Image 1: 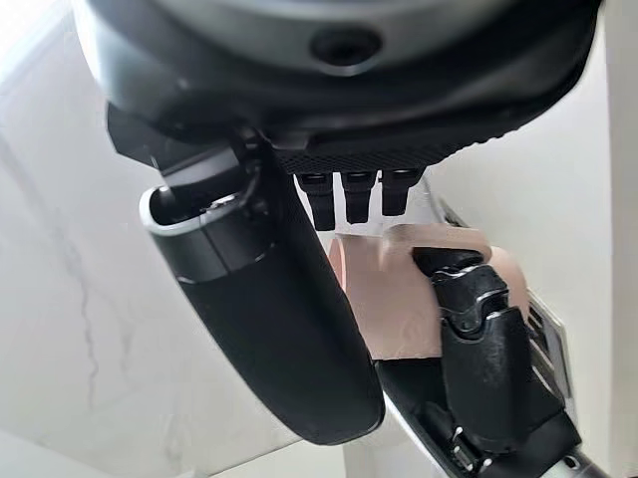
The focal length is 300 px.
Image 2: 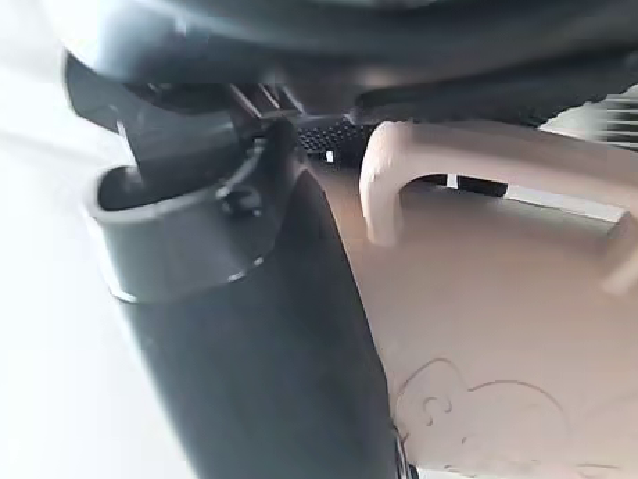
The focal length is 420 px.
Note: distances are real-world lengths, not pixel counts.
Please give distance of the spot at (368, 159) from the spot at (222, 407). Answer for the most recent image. 5.1 centimeters
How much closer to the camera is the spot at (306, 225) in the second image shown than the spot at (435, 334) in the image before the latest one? 11.9 centimeters
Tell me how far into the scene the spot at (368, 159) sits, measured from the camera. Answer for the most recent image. 8.2 centimeters
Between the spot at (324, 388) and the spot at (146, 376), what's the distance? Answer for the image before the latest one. 82.2 centimeters
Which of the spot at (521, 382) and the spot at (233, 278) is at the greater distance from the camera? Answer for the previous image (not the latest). the spot at (521, 382)
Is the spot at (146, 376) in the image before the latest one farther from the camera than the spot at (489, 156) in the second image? yep
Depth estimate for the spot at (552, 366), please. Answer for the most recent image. 9.3 centimeters
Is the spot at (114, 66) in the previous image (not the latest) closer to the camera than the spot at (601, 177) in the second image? yep
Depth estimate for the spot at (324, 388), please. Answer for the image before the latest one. 7.6 centimeters
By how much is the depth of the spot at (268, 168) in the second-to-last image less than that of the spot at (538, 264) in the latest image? 3.1 centimeters
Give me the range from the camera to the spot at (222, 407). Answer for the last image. 6.9 centimeters
